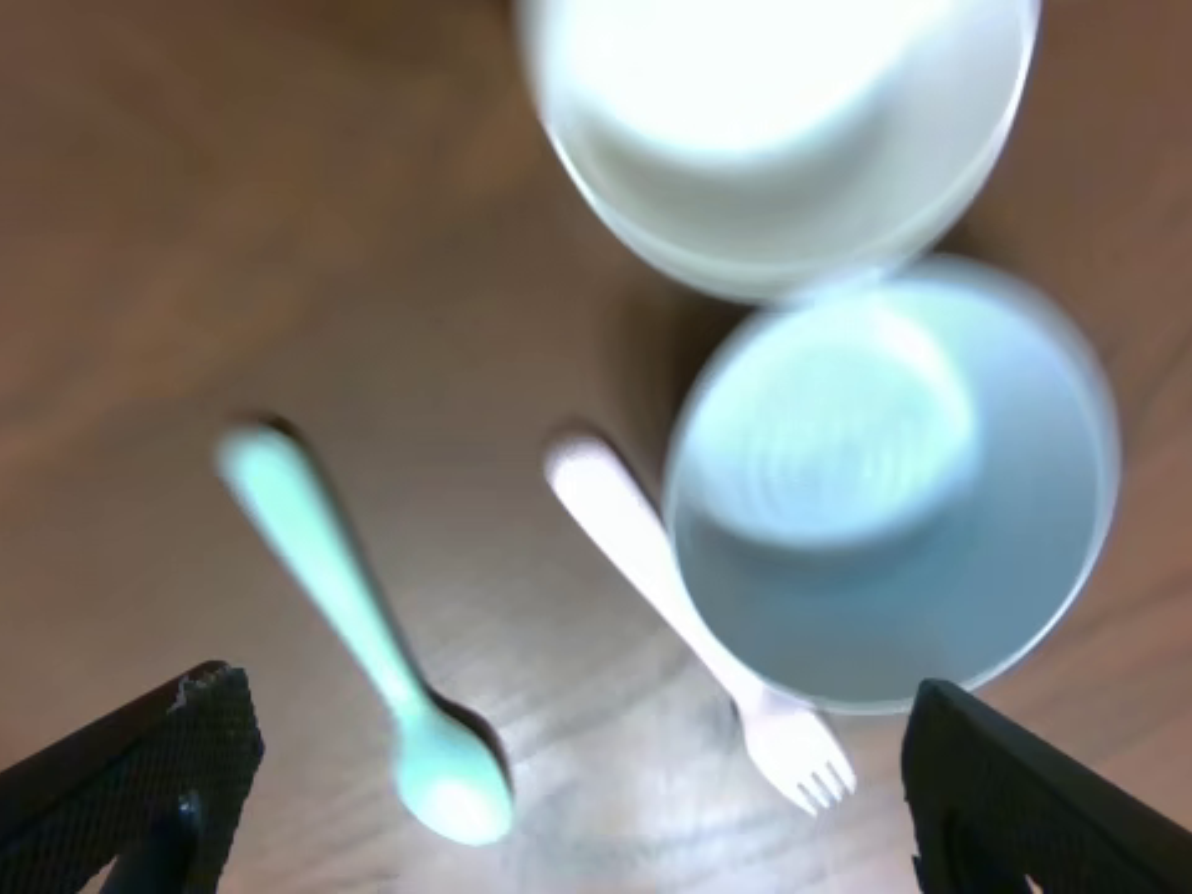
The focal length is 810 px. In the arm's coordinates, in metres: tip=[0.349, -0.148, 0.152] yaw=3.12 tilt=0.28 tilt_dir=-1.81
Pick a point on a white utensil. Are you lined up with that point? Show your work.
White utensil: at (793, 748)
Spot straight below the gripper: (539, 476)
Gap right in the picture ≈ 0.087 m
Gap up in the picture ≈ -0.095 m
Picture right, in the arm's axes = (cos(yaw), sin(yaw)) = (cos(3.12), sin(3.12)) = (-1.000, 0.022)
Picture up, in the arm's axes = (-sin(yaw), cos(yaw)) = (-0.022, -1.000)
Move = gap right × picture right + gap up × picture up = 0.087 × (-1.000, 0.022) + (-0.095) × (-0.022, -1.000) = (-0.085, 0.097) m
Target = tip + move = (0.349, -0.148) + (-0.085, 0.097) = (0.264, -0.051) m
Length of the move = √((-0.085)² + 0.097²) = 0.129 m
Lined up (within 0.02 m)? 0.129 ≥ 0.02, so no
